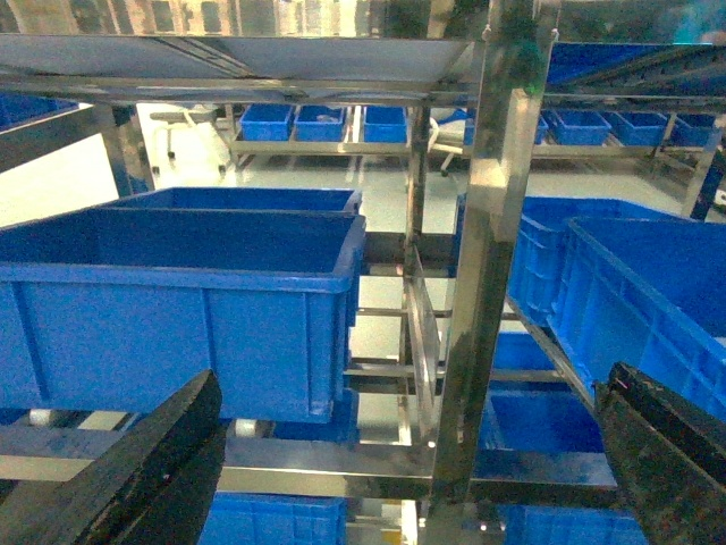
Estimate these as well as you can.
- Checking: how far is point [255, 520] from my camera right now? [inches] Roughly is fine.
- I'd say 28in.
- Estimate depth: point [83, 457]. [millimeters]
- It's about 457mm away.
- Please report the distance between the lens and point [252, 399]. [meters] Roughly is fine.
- Estimated at 0.48m.
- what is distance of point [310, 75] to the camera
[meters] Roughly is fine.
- 0.50m, roughly.
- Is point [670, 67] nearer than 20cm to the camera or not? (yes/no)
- no
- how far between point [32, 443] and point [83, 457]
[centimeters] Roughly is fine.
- The distance is about 6cm.
